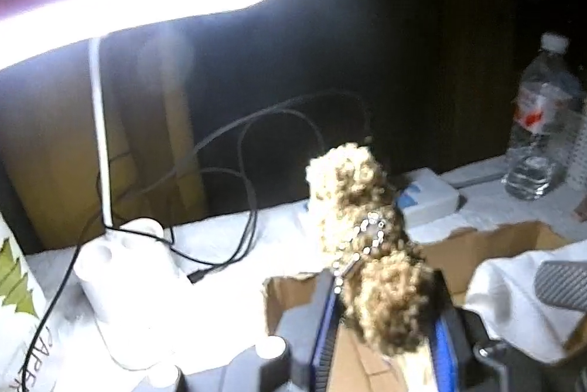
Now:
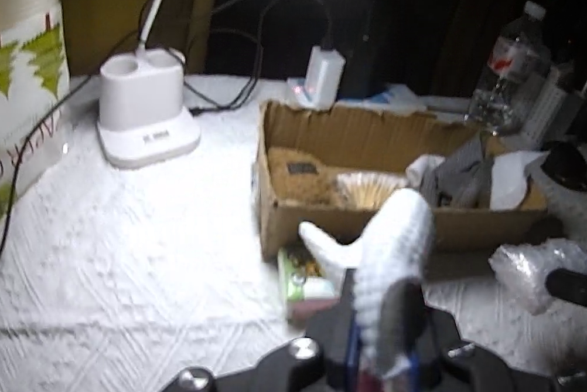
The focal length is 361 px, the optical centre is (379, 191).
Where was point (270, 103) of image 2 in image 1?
[272, 280]
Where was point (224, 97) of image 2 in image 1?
[223, 253]
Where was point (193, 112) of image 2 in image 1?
[193, 278]
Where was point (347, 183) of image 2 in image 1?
hidden
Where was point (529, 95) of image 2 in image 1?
[566, 136]
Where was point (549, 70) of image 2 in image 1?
[582, 104]
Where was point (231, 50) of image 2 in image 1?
[227, 166]
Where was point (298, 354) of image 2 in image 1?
on the gripper
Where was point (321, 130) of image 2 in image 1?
hidden
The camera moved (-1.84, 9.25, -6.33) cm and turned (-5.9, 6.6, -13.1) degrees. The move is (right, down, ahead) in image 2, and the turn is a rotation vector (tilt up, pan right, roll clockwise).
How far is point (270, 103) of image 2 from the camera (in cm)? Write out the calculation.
In image 1: (272, 280)
Lens distortion: too large to triangulate
Depth ≈ 29.7 cm
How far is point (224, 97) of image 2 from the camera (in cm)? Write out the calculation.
In image 1: (223, 253)
Lens distortion: too large to triangulate
Depth ≈ 39.3 cm
